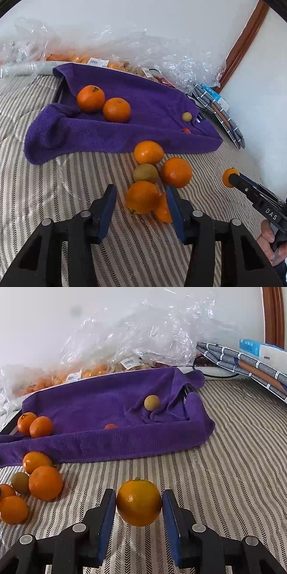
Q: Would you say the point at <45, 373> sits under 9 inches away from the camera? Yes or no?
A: no
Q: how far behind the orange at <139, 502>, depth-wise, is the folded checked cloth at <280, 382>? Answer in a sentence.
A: Along the optical axis, the folded checked cloth at <280, 382> is offset behind the orange at <139, 502> by 5.1 inches.
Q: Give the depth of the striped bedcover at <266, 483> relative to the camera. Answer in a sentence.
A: The striped bedcover at <266, 483> is at a depth of 5.8 inches.
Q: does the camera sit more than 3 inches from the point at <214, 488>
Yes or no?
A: yes
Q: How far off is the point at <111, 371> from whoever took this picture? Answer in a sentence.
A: In this image, the depth of the point at <111, 371> is roughly 16.5 inches.
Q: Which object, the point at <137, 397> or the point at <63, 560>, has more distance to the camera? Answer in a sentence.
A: Comparing how far the point at <137, 397> and the point at <63, 560> are from the camera, the farther is the point at <137, 397>.
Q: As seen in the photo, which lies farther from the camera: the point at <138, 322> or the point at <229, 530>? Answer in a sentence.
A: Between the point at <229, 530> and the point at <138, 322>, the one that lies farther from the camera is the point at <138, 322>.
